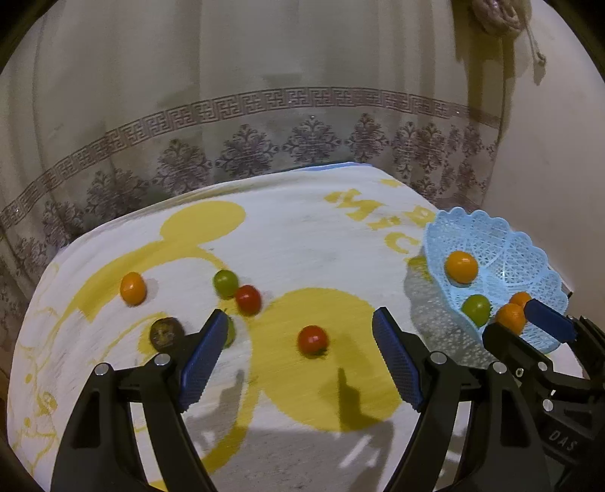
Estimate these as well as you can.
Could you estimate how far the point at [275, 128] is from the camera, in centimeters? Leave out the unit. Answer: 46.9
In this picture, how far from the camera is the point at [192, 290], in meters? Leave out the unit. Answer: 0.253
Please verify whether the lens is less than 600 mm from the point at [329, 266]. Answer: Yes.
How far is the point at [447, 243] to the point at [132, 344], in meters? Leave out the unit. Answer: 0.393
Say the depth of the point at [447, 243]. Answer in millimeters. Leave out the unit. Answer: 251
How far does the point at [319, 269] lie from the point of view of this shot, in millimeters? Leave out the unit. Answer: 270
